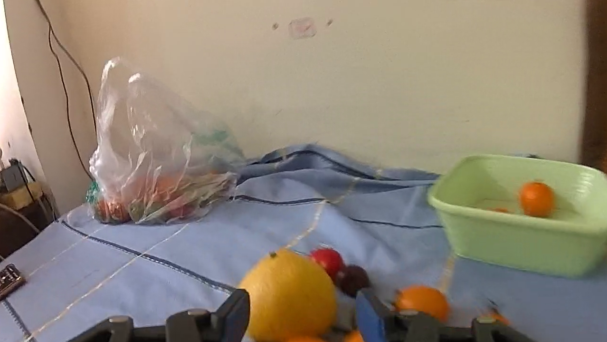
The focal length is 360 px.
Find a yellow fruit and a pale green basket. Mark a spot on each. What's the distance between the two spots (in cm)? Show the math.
Yellow fruit: pixel (292, 295), depth: about 19.5 cm
Pale green basket: pixel (566, 243), depth: about 20.0 cm
Gap across the image: about 19.5 cm
Depth gap = 20.0 - 19.5 = 0.5 cm
Total distance = sqrt(gap across the image^2 + depth gap^2) = sqrt(19.5^2 + 0.5^2) = 19.5 cm
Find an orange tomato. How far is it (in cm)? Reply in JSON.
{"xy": [535, 196], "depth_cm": 29.4}
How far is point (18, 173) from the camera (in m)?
0.560
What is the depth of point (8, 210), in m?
0.545
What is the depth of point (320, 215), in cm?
37.5
